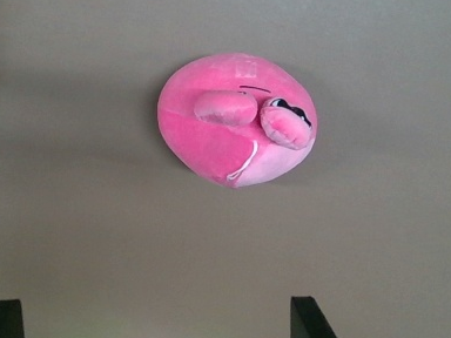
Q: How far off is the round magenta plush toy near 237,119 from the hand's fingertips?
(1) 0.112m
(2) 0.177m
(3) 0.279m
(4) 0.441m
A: (3) 0.279m
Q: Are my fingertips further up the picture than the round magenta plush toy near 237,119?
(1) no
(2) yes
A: (1) no
